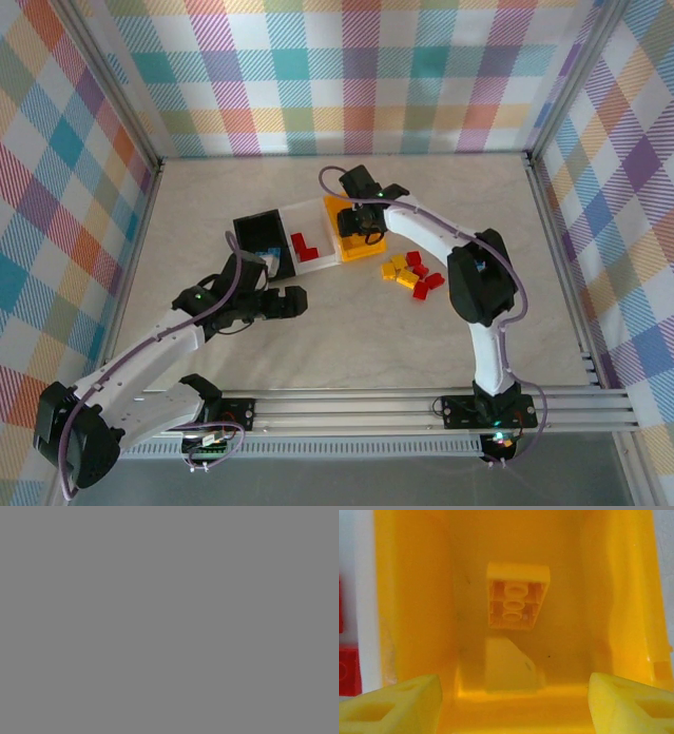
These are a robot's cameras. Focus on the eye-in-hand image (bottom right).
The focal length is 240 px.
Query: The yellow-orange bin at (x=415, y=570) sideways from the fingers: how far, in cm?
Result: 5.1 cm left.
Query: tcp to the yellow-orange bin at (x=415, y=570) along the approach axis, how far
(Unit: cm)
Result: Roughly 5.0 cm.
